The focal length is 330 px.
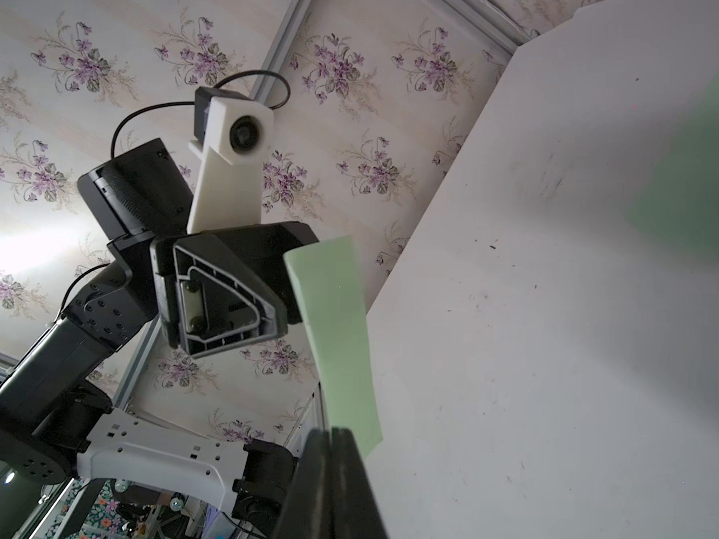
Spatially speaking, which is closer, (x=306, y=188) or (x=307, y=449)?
(x=307, y=449)

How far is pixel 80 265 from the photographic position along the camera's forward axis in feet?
1.994

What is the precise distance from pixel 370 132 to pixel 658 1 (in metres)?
0.413

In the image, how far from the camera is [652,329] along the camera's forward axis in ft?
0.833

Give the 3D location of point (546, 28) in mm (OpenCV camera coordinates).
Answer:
(319, -392, 604)

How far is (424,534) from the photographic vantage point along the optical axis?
0.342 metres

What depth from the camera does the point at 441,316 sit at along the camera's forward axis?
475mm

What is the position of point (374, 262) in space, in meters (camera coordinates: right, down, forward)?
(0.028, -0.017, 0.739)

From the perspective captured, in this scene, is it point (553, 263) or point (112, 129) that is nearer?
point (553, 263)

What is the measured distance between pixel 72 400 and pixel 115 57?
0.540 metres

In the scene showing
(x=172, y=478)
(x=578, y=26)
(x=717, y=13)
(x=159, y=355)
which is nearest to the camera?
(x=717, y=13)

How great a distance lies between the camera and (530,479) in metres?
0.279

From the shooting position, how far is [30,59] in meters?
0.511

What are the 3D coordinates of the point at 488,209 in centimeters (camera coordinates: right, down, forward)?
(17.7, -7.9, 49.0)

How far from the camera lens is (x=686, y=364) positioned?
0.230 m

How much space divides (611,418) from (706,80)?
10.59 inches

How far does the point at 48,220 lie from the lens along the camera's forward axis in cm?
57.6

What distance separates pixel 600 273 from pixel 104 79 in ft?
2.544

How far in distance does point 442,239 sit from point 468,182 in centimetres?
9.9

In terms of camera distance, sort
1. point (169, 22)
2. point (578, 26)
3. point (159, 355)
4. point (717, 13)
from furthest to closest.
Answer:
point (159, 355) → point (169, 22) → point (578, 26) → point (717, 13)

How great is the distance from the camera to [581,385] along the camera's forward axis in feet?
0.908

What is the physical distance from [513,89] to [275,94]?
0.418 metres
